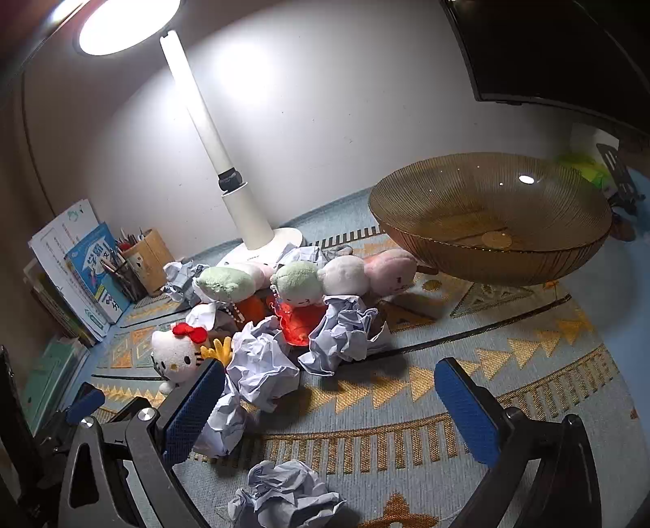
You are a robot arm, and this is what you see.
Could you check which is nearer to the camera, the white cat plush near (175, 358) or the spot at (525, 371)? That's the spot at (525, 371).
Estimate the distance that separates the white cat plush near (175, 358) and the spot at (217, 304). Approximately 6.6cm.
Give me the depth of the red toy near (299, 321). Its depth is about 20.4cm.
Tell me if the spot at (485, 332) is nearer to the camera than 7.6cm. no
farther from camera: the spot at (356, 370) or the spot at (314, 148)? Probably the spot at (314, 148).
